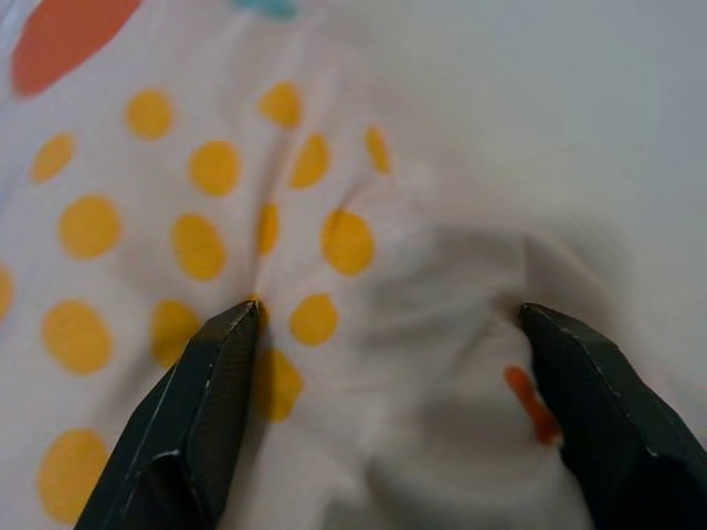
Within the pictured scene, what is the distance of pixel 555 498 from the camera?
0.258 feet

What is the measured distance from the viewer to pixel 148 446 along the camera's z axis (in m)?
0.065

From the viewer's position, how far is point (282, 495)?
0.085 metres

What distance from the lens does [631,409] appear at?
7.2 cm

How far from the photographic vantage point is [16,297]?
98 millimetres

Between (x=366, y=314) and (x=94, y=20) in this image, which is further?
(x=94, y=20)

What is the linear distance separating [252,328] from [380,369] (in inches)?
1.17

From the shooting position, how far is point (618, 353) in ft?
0.271

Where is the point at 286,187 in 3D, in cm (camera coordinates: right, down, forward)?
(-1.7, -1.8, 11.1)

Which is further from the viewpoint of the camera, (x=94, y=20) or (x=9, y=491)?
(x=94, y=20)

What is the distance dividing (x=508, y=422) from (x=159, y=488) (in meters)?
0.063

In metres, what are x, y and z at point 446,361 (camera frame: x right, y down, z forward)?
(0.019, 0.021, 0.092)

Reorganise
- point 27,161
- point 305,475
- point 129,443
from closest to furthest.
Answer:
point 129,443, point 305,475, point 27,161

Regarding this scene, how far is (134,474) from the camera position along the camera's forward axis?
0.203ft

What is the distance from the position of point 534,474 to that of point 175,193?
98 mm

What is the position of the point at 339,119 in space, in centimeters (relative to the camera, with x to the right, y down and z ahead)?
(-0.4, -3.7, 11.8)

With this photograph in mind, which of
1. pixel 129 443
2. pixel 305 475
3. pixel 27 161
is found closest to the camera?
pixel 129 443

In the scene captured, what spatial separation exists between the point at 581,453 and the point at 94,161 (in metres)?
0.124

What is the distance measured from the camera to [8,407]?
8.7cm

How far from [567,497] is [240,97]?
0.118m

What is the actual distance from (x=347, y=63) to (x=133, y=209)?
0.069 meters

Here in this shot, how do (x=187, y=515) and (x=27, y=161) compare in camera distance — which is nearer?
(x=187, y=515)

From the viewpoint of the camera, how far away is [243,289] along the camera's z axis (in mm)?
107
